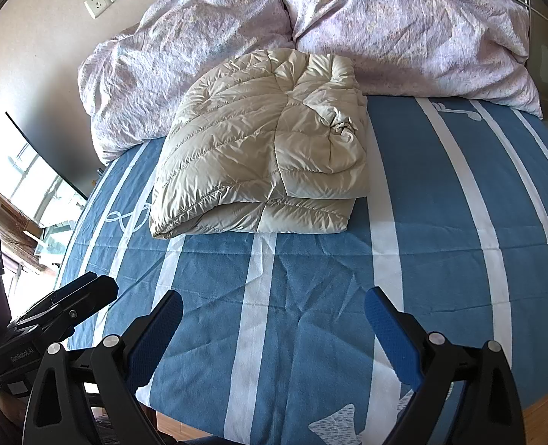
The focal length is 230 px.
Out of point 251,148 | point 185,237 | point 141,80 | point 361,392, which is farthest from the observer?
point 141,80

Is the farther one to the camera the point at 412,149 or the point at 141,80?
the point at 141,80

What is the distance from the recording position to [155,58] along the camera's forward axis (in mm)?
373

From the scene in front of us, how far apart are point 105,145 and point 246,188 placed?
1.940 ft

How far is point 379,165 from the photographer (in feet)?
0.89

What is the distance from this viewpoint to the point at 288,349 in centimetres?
19.3

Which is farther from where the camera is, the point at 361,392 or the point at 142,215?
the point at 142,215

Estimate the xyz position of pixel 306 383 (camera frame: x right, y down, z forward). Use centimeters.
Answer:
(3.0, 14.2, 17.1)

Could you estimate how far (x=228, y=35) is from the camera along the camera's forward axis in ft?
1.09

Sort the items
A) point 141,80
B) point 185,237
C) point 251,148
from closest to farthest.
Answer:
point 251,148 < point 185,237 < point 141,80

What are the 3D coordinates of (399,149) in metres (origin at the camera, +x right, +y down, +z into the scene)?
(0.172, -0.100, 0.275)

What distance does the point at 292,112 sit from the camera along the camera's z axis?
0.761ft

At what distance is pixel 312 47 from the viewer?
34.8cm

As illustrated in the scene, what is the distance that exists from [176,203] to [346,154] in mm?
177

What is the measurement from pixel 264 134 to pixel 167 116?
1.250ft

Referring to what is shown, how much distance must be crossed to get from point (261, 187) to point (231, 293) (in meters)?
0.12

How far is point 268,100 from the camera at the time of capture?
0.837ft

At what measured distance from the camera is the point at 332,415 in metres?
0.15

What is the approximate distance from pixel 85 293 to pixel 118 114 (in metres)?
0.57

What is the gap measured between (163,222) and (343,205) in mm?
196

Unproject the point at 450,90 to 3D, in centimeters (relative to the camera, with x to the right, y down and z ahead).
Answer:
(32.0, -24.1, 28.2)

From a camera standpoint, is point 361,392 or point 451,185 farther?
point 451,185

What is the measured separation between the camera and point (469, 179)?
21.7 cm
